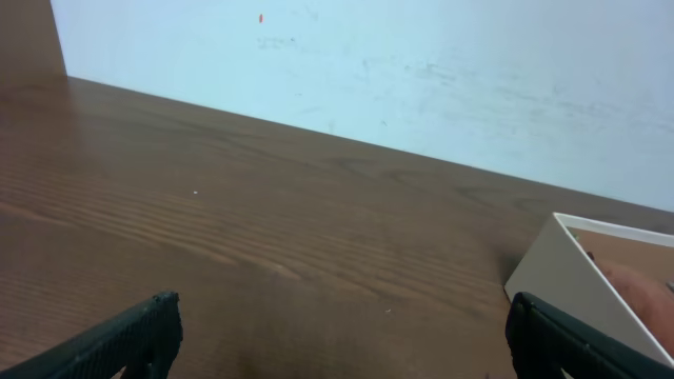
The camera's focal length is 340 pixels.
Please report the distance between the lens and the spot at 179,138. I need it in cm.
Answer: 50
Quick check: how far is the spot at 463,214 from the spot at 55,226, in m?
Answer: 0.47
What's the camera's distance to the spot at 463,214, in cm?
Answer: 48
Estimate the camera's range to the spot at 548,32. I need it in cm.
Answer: 49
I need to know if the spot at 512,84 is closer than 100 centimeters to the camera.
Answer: Yes
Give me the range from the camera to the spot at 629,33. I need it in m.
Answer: 0.48
